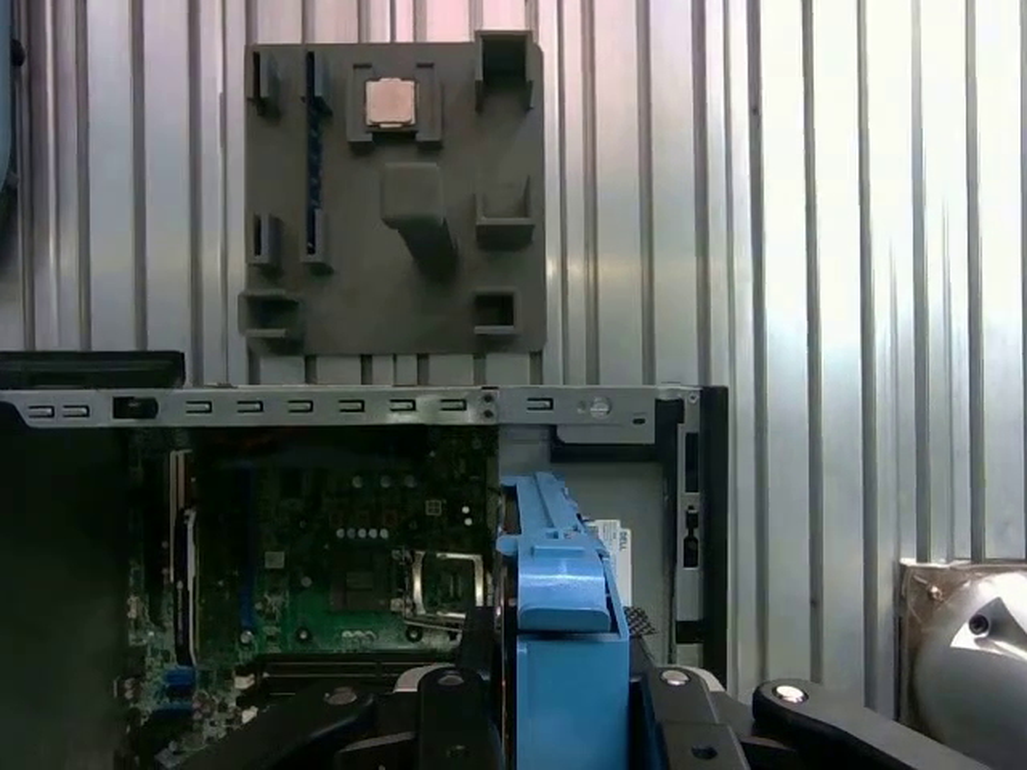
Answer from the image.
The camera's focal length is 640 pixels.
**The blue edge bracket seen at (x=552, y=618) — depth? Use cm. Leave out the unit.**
12.1

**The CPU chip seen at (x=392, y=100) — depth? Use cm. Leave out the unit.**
43.0

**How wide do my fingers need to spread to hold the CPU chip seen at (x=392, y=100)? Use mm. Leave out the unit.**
34

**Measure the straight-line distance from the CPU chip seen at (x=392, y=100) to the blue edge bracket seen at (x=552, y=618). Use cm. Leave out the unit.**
40.1

